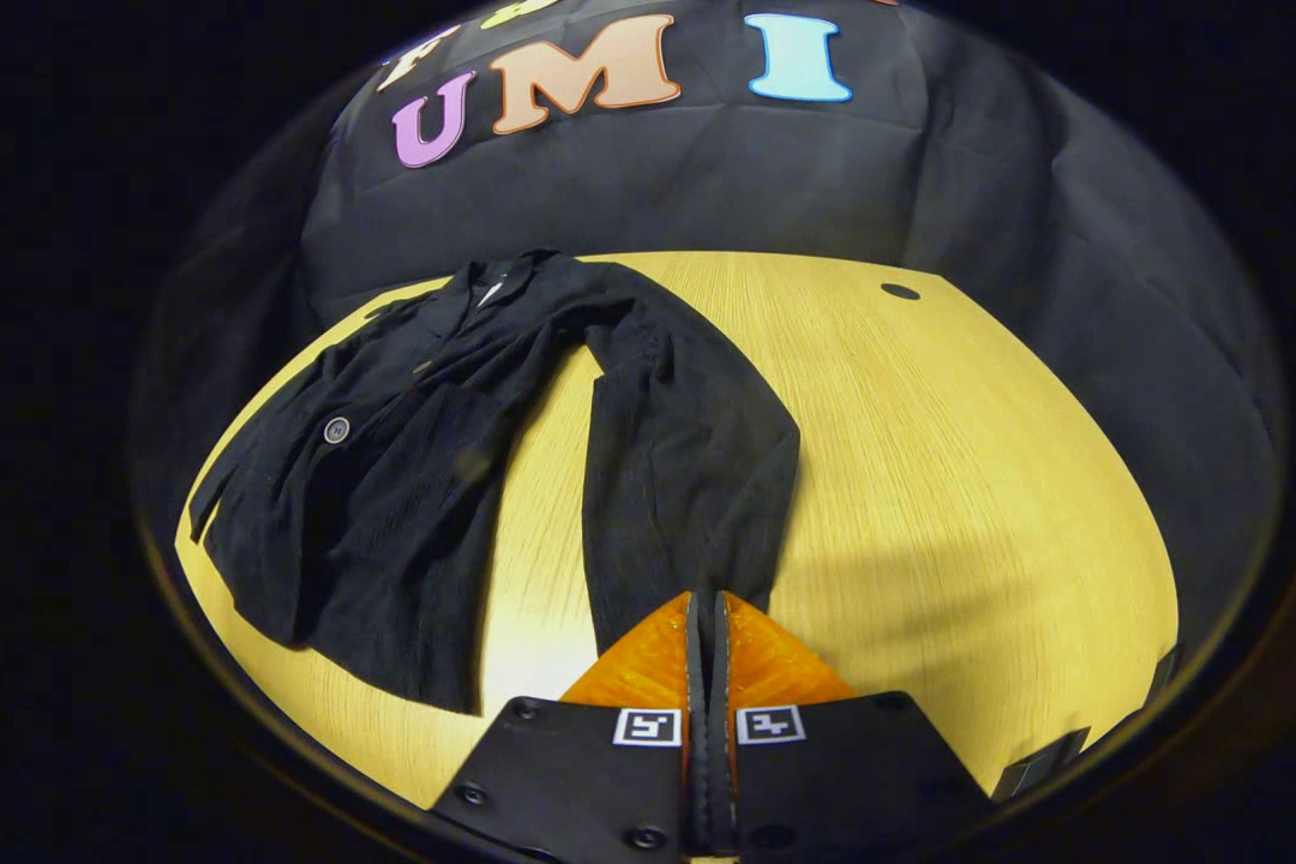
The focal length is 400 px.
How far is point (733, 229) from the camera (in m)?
0.526
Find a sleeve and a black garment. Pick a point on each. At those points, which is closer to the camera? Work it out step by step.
Sleeve: pixel (691, 433), depth: about 20.8 cm
Black garment: pixel (505, 319), depth: about 32.2 cm
Comparison: 20.8 < 32.2
Closer: sleeve
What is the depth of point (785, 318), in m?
0.321
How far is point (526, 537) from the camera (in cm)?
17.1
